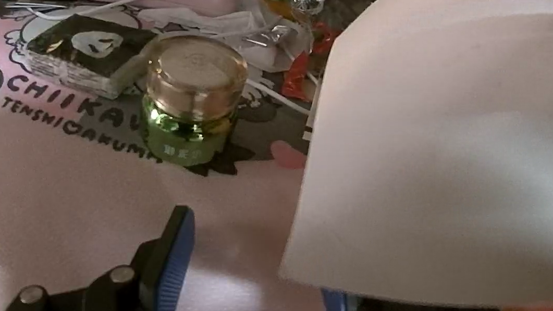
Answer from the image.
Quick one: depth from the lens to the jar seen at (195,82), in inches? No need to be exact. approximately 5 in
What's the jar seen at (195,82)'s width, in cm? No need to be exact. approximately 4 cm
